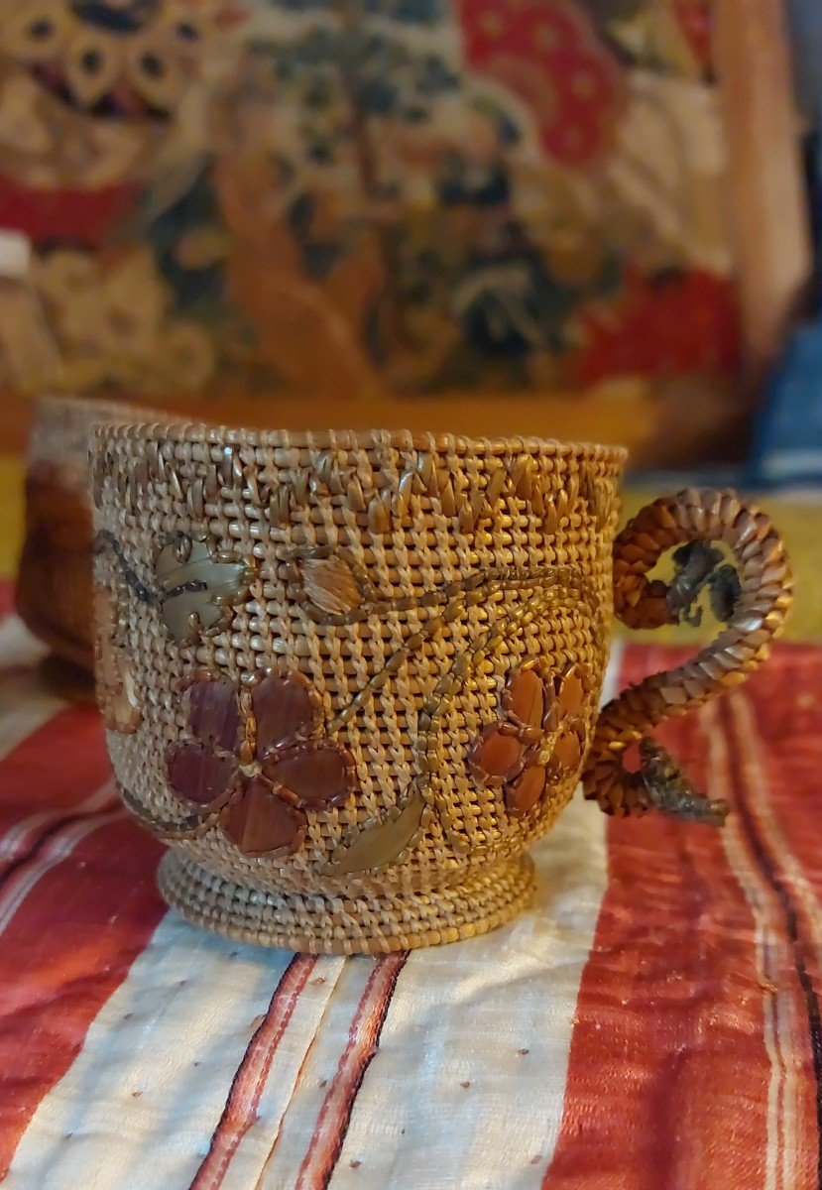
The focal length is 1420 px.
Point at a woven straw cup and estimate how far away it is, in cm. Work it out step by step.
Pixel: (392, 666)
Endpoints: (101, 700), (781, 614)
Span in pixels = √((781 - 101)² + (700 - 614)²) = 685 px
Physical span ≈ 10.3 cm
Depth = focal length × physical span / span in pixels = 1420 × 10.3 / 685 = 21.4 cm
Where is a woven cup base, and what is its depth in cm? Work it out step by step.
Pixel: (346, 915)
Endpoints: (168, 900), (522, 908)
Span in pixels = √((522 - 168)² + (908 - 900)²) = 354 px
Physical span ≈ 5.7 cm
Depth = focal length × physical span / span in pixels = 1420 × 5.7 / 354 = 22.9 cm
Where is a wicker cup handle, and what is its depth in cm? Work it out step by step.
Pixel: (673, 602)
Endpoints: (633, 811), (731, 493)
Span in pixels = √((731 - 633)² + (811 - 493)²) = 333 px
Physical span ≈ 5.6 cm
Depth = focal length × physical span / span in pixels = 1420 × 5.6 / 333 = 23.9 cm
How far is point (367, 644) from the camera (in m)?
0.206
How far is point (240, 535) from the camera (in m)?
0.204
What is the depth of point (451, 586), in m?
0.207
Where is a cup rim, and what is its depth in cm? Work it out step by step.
Pixel: (347, 441)
Endpoints: (95, 427), (624, 451)
Span in pixels = √((624 - 95)² + (451 - 427)²) = 530 px
Physical span ≈ 7.6 cm
Depth = focal length × physical span / span in pixels = 1420 × 7.6 / 530 = 20.4 cm
